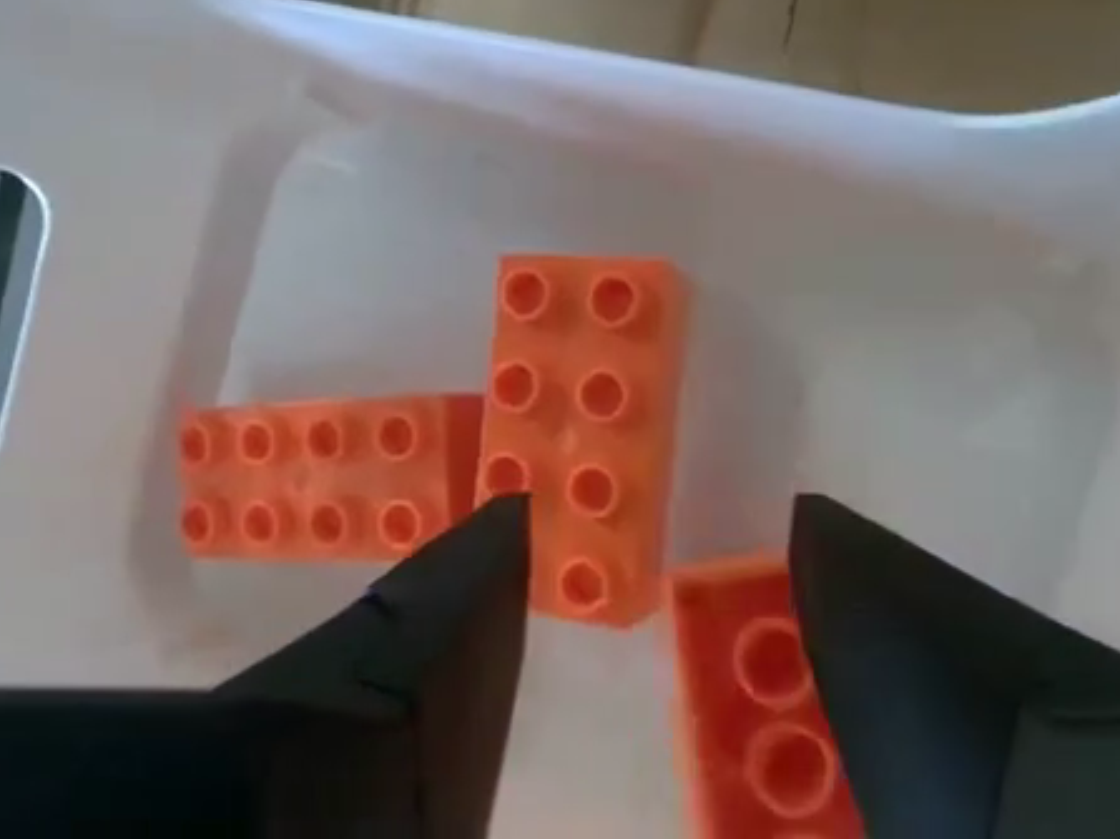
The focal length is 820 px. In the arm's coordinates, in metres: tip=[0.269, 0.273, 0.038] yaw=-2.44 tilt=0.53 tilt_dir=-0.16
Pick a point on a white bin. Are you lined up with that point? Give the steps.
White bin: pixel (1048, 310)
Spot straight below the gripper: (740, 506)
Offset right in the image: about 0.052 m
Offset up in the image: about 0.034 m
Image right, in the arm's axes = (cos(yaw), sin(yaw)) = (cos(-2.44), sin(-2.44)) = (-0.764, -0.645)
Image up, in the arm's axes = (-sin(yaw), cos(yaw)) = (0.645, -0.764)
Move = offset right * image right + offset up * image up = 0.052 * (-0.764, -0.645) + 0.034 * (0.645, -0.764) = (-0.018, -0.060) m
Target = tip + move = (0.269, 0.273) + (-0.018, -0.060) = (0.251, 0.213) m
Length of the move = sqrt((-0.018)^2 + (-0.060)^2) = 0.063 m
Lined up (within 0.02 m)? 0.063 >= 0.02, so no
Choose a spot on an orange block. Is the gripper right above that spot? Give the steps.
Orange block: pixel (327, 478)
Spot straight below the gripper: (740, 506)
Offset right in the image: about -0.074 m
Offset up in the image: about 0.005 m
Image right, in the arm's axes = (cos(yaw), sin(yaw)) = (cos(-2.44), sin(-2.44)) = (-0.764, -0.645)
Image up, in the arm's axes = (-sin(yaw), cos(yaw)) = (0.645, -0.764)
Move = offset right * image right + offset up * image up = -0.074 * (-0.764, -0.645) + 0.005 * (0.645, -0.764) = (0.060, 0.044) m
Target = tip + move = (0.269, 0.273) + (0.060, 0.044) = (0.329, 0.317) m
Length of the move = sqrt(0.060^2 + 0.044^2) = 0.074 m
Lined up (within 0.02 m)? 0.074 >= 0.02, so no
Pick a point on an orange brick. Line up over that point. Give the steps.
Orange brick: pixel (762, 772)
Spot straight below the gripper: (740, 506)
Offset right in the image: about 0.007 m
Offset up in the image: about -0.038 m
Image right, in the arm's axes = (cos(yaw), sin(yaw)) = (cos(-2.44), sin(-2.44)) = (-0.764, -0.645)
Image up, in the arm's axes = (-sin(yaw), cos(yaw)) = (0.645, -0.764)
Move = offset right * image right + offset up * image up = 0.007 * (-0.764, -0.645) + (-0.038) * (0.645, -0.764) = (-0.030, 0.025) m
Target = tip + move = (0.269, 0.273) + (-0.030, 0.025) = (0.239, 0.298) m
Length of the move = sqrt((-0.030)^2 + 0.025^2) = 0.039 m
Lined up to begin with (within 0.02 m)? 0.039 >= 0.02, so no
